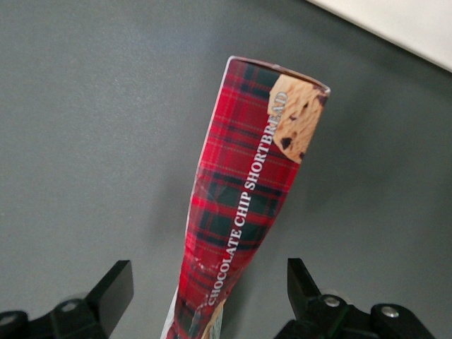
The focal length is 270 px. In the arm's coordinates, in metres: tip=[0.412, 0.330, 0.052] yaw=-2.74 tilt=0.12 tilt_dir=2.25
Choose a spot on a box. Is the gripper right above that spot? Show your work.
Box: at (246, 176)
Where the gripper would land: (207, 260)
Gap right in the picture ≈ 0.018 m
Gap up in the picture ≈ 0.064 m
Picture right, in the arm's axes = (cos(yaw), sin(yaw)) = (cos(-2.74), sin(-2.74)) = (-0.920, -0.391)
Picture up, in the arm's axes = (-sin(yaw), cos(yaw)) = (0.391, -0.920)
Move = gap right · picture right + gap up · picture up = 0.018 · (-0.920, -0.391) + 0.064 · (0.391, -0.920) = (0.008, -0.066) m
New position = tip + move = (0.412, 0.330) + (0.008, -0.066) = (0.420, 0.264) m
Length of the move = √(0.008² + (-0.066)²) = 0.066 m
Lined up (within 0.02 m)? 0.066 ≥ 0.02, so no
